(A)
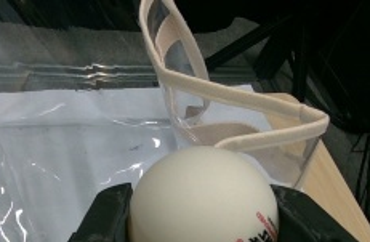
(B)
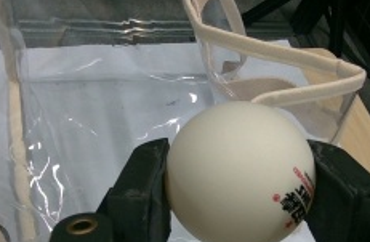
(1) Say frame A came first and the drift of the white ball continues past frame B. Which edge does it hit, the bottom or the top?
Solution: the top
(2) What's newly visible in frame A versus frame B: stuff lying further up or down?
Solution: up
